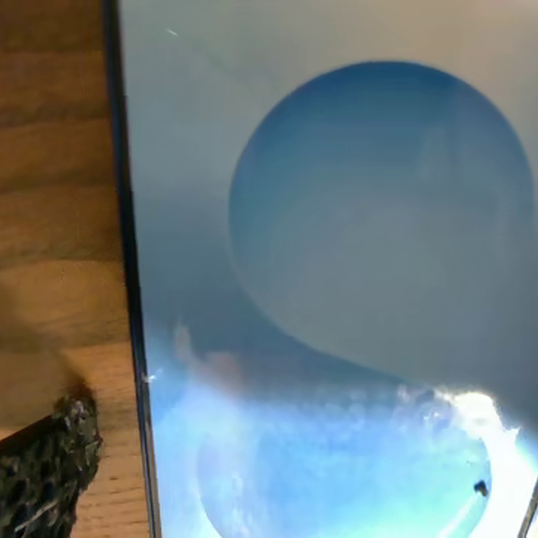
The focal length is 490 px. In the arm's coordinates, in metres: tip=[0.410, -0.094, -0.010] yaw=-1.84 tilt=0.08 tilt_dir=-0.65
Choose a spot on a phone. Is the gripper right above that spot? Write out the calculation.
Phone: pixel (392, 154)
Going straight down, the gripper lands at: (322, 440)
Offset right in the image ≈ 0.011 m
Offset up in the image ≈ 0.056 m
Image right, in the arm's axes = (cos(yaw), sin(yaw)) = (cos(-1.84), sin(-1.84)) = (-0.266, -0.964)
Image up, in the arm's axes = (-sin(yaw), cos(yaw)) = (0.964, -0.266)
Move = offset right × image right + offset up × image up = 0.011 × (-0.266, -0.964) + 0.056 × (0.964, -0.266) = (0.051, -0.026) m
Goal = tip + move = (0.410, -0.094) + (0.051, -0.026) = (0.461, -0.120) m
Distance to move = √(0.051² + (-0.026)²) = 0.057 m
Lined up (within 0.02 m)? 0.057 ≥ 0.02, so no
